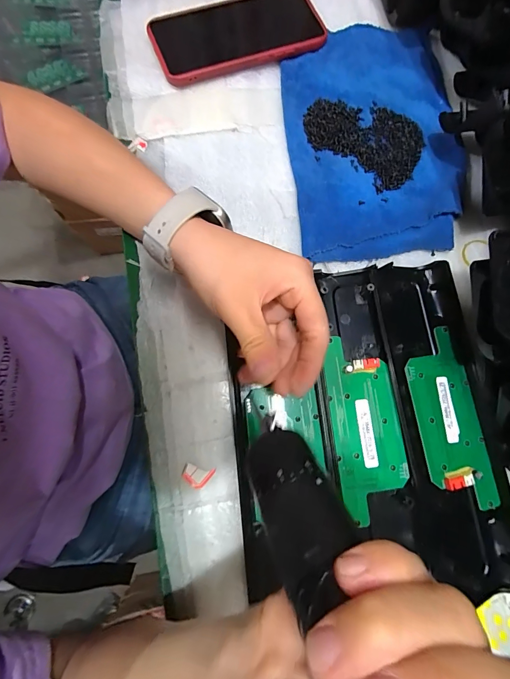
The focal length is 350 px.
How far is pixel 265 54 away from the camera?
1.019 ft

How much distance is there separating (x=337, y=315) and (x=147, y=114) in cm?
26.0

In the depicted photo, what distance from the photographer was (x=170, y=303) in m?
0.290

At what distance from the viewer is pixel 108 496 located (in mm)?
436

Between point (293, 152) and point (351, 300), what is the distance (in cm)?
15.1

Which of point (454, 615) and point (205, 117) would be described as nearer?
point (454, 615)

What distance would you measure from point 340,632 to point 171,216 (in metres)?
0.210

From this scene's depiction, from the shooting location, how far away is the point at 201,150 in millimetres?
308

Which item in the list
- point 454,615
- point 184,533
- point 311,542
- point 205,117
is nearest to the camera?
point 454,615

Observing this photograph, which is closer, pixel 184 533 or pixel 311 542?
pixel 311 542

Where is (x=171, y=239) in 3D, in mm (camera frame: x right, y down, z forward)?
(-52, -64, 216)

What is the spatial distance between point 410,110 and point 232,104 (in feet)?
0.564

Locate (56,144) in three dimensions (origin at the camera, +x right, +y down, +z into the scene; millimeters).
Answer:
(-151, -150, 261)

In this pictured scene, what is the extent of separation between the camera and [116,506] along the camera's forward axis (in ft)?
1.436

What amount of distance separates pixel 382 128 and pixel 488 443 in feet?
0.961

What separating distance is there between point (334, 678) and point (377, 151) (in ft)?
1.142

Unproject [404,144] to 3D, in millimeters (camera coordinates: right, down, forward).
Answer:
(142, -185, 305)

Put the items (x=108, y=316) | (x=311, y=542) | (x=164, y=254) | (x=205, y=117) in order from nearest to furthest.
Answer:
(x=311, y=542) < (x=164, y=254) < (x=205, y=117) < (x=108, y=316)

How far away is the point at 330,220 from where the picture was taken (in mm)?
295

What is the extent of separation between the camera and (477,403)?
10.72 inches

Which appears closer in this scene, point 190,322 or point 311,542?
point 311,542

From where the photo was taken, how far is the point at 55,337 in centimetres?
32.4

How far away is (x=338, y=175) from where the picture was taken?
302mm
